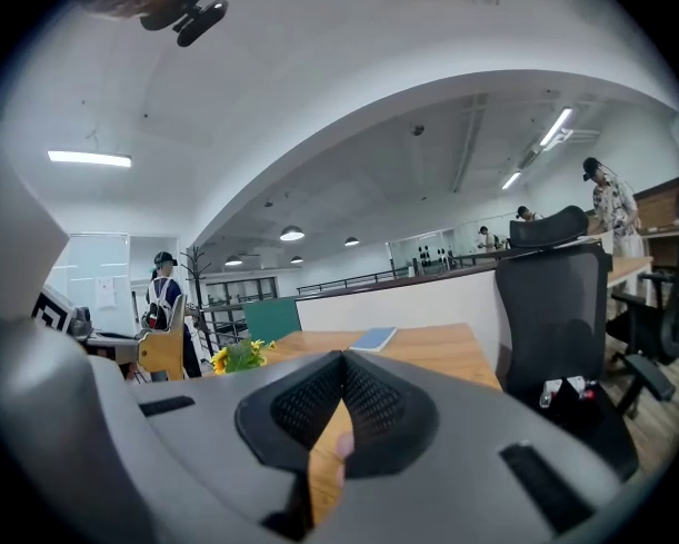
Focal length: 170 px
| the surface at 253,165 vs the surface at 357,267 farther | surface at 357,267 |
| the surface at 456,195 depth estimate (meters) | 4.01 |
| sensor-to-surface at 426,288 distance (meters) | 0.71 |
| estimated depth of the surface at 425,155 (meters) | 2.94 |
| the surface at 286,322 depth (meters) | 1.14 |
| camera-to-surface at 266,124 distance (meters) | 1.31 |
| the surface at 266,124–the surface at 357,267 distance (meters) | 4.31 |
